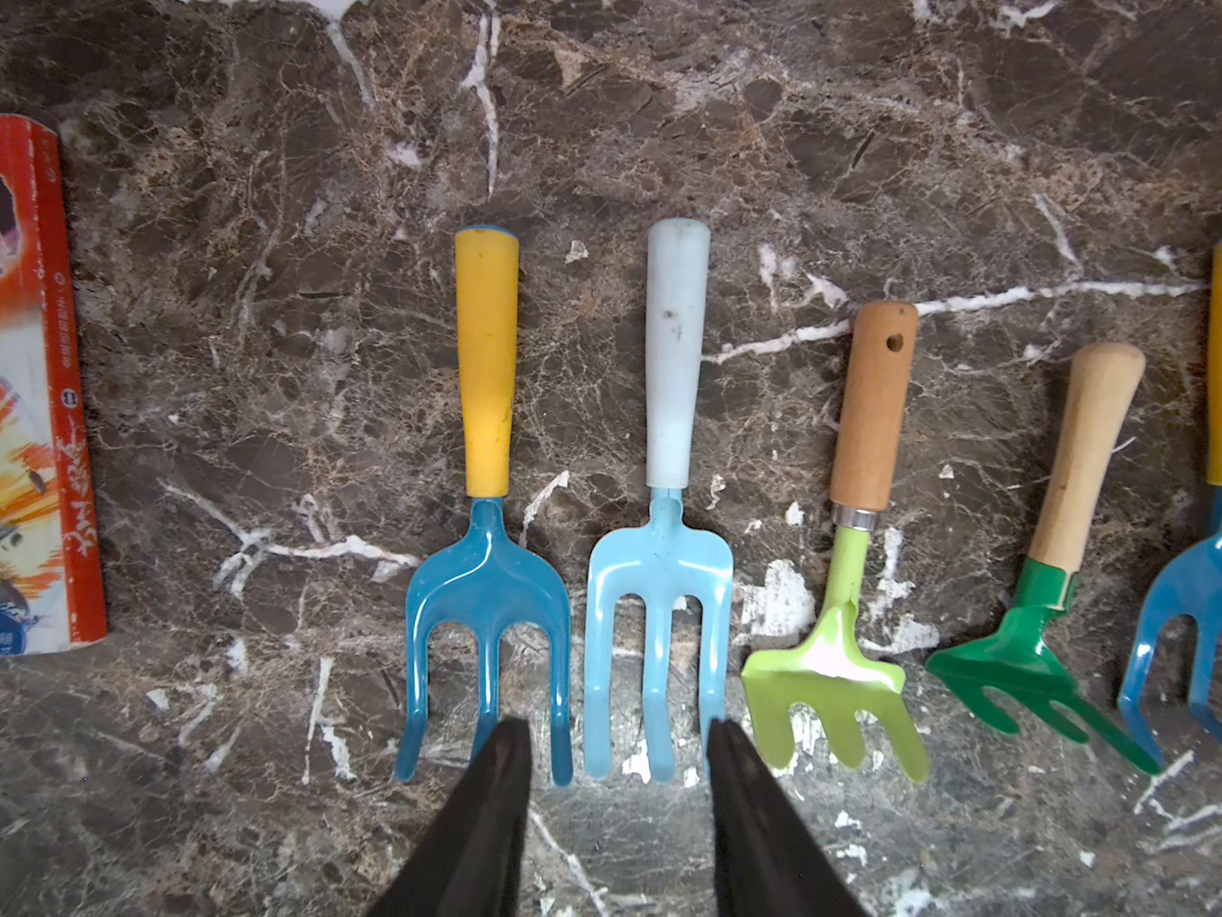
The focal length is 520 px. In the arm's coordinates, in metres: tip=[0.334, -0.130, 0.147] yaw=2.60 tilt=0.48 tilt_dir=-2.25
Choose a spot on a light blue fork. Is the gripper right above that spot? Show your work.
Light blue fork: pixel (657, 562)
Spot straight below the gripper: (597, 584)
Error right in the image ~ 0.026 m
Error up in the image ~ 0.009 m
Image right, in the arm's axes = (cos(yaw), sin(yaw)) = (cos(2.60), sin(2.60)) = (-0.857, 0.516)
Image up, in the arm's axes = (-sin(yaw), cos(yaw)) = (-0.516, -0.857)
Move = error right * image right + error up * image up = 0.026 * (-0.857, 0.516) + 0.009 * (-0.516, -0.857) = (-0.027, 0.006) m
Goal = tip + move = (0.334, -0.130) + (-0.027, 0.006) = (0.307, -0.124) m
Length of the move = sqrt((-0.027)**2 + 0.006**2) = 0.028 m
Lined up (within 0.02 m)? 0.028 >= 0.02, so no
